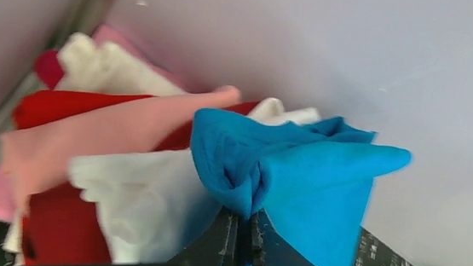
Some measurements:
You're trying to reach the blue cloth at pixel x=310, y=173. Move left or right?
right
